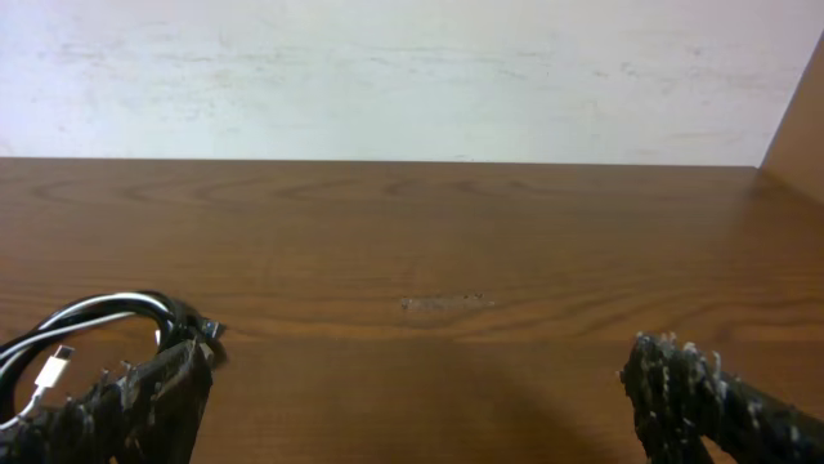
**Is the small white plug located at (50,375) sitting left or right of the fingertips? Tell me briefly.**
Left, as far as I can tell.

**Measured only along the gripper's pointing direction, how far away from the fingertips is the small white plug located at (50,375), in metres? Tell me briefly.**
Estimated 0.114 metres.

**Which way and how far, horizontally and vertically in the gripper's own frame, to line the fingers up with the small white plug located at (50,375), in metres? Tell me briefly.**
Go 0.213 metres left and 0.109 metres down.

